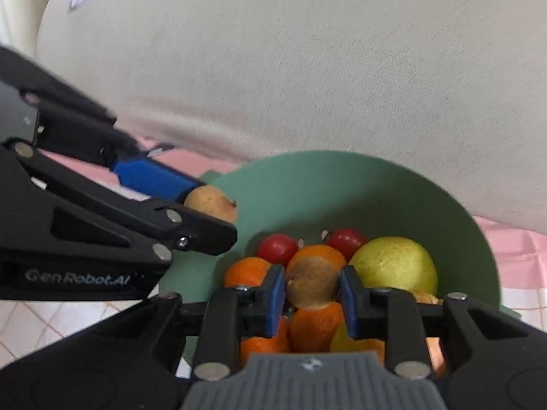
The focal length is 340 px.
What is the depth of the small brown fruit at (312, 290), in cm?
13.7
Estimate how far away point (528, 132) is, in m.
0.30
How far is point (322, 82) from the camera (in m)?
0.34
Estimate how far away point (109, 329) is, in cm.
6.5
